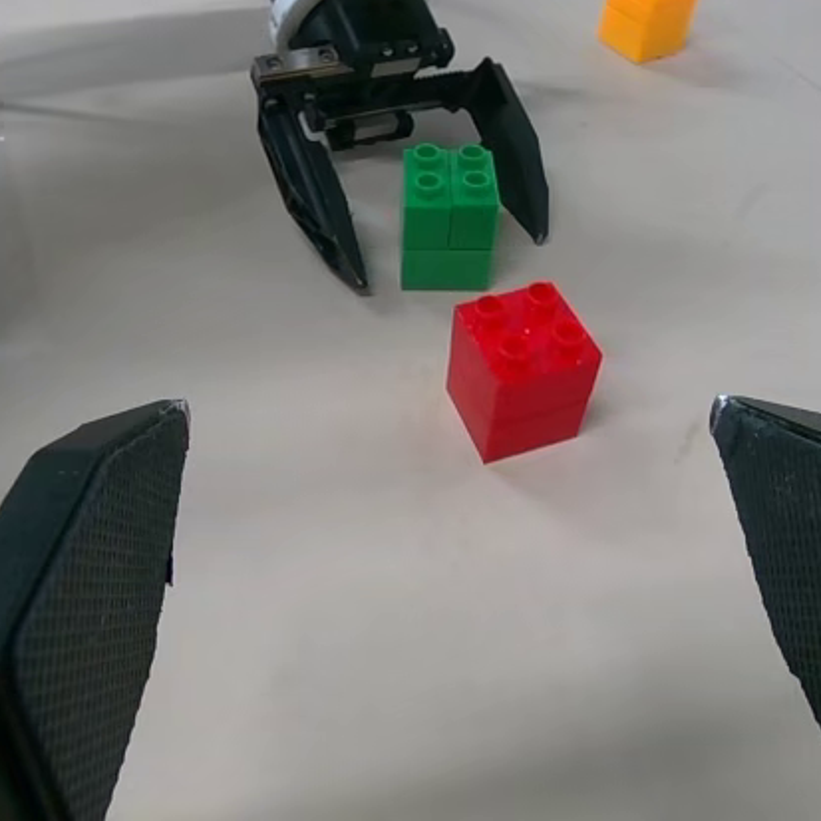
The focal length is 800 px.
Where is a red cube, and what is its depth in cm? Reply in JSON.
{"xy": [523, 366], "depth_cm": 20.9}
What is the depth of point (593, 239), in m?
0.305
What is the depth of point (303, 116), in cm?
28.2
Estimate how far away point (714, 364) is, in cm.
26.2
